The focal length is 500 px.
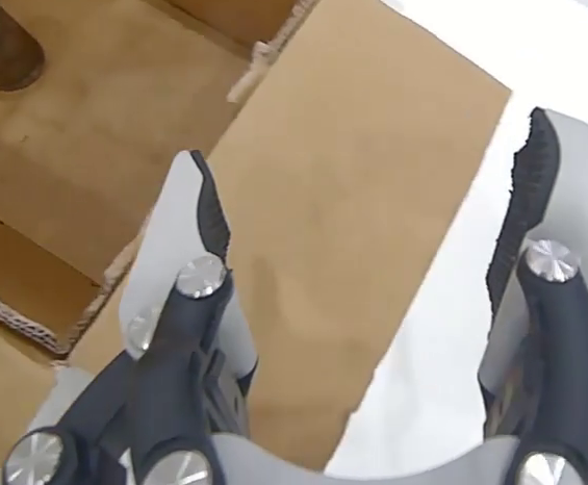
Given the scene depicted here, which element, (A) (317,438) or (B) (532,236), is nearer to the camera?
(B) (532,236)

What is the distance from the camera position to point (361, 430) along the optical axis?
38.7cm

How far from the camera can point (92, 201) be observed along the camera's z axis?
40.4 centimetres

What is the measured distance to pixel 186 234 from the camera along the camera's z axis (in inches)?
4.07

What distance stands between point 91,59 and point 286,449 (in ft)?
1.13

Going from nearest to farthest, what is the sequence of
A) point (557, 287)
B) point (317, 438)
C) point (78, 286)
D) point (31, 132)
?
point (557, 287) → point (317, 438) → point (78, 286) → point (31, 132)

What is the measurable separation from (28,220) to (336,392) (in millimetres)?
285

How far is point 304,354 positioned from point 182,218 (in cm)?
14.9

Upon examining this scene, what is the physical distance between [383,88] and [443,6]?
0.767 feet

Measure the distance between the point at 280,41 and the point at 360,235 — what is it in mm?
112

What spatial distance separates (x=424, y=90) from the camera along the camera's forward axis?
0.818 feet

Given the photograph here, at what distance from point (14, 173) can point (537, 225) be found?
1.367ft

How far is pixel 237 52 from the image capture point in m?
0.41

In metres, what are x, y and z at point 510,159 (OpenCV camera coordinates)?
(0.181, -0.068, 0.397)

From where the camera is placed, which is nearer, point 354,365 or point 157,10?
point 354,365

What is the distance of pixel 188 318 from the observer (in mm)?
91

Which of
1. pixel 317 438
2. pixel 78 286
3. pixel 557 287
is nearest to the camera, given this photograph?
pixel 557 287

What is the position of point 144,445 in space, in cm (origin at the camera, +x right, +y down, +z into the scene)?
(-2.0, 2.7, 7.5)

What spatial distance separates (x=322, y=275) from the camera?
243 mm

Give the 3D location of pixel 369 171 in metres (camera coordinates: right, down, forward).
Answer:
(0.035, -0.035, 0.246)

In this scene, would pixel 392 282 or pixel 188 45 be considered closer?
pixel 392 282

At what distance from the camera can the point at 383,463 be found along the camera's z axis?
382 millimetres

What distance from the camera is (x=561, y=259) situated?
0.267ft
